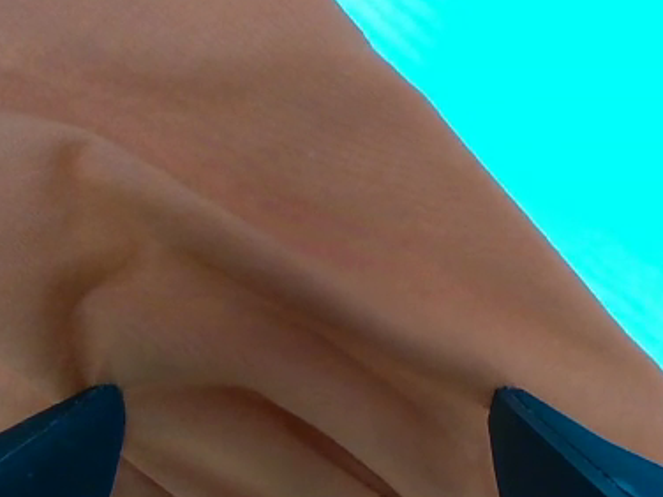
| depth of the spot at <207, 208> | 13.5 centimeters |
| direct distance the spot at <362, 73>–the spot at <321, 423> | 7.3 centimeters |
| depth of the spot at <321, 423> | 14.6 centimeters |
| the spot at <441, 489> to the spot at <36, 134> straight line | 11.0 centimeters |
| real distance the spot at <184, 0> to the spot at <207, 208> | 3.8 centimeters |
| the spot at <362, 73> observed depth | 13.9 centimeters |
